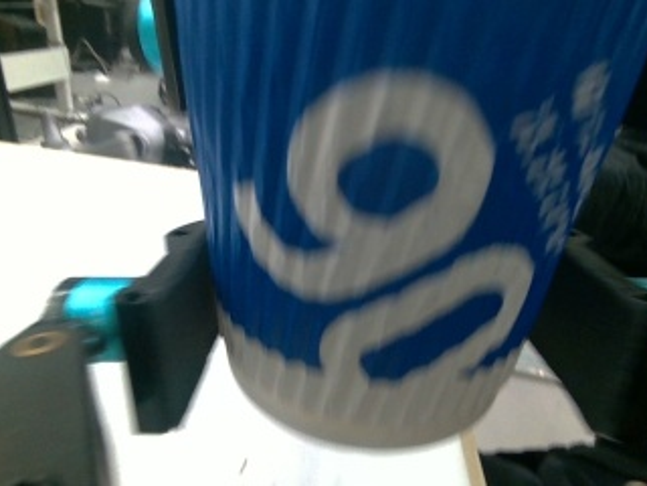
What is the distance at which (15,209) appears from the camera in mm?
385

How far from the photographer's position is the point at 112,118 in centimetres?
175.2

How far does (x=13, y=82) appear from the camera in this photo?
189.8 cm

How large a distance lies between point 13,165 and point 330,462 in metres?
0.452

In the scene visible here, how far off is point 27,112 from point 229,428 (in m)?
2.580

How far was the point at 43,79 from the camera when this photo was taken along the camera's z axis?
6.897ft

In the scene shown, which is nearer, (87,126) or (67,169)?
(67,169)

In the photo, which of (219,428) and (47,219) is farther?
(47,219)

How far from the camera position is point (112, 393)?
0.238 m

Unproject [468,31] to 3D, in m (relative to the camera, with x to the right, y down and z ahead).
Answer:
(0.014, -0.021, 0.043)

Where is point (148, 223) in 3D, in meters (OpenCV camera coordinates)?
(-0.156, -0.017, 0.394)

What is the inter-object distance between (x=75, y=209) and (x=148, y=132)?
4.773ft

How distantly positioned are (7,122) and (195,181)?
0.958m

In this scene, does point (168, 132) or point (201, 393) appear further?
point (168, 132)

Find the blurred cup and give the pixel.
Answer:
(377, 233)

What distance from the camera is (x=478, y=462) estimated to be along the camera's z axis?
23.2 centimetres

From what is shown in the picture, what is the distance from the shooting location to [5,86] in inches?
43.36

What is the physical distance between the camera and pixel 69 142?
1860 mm
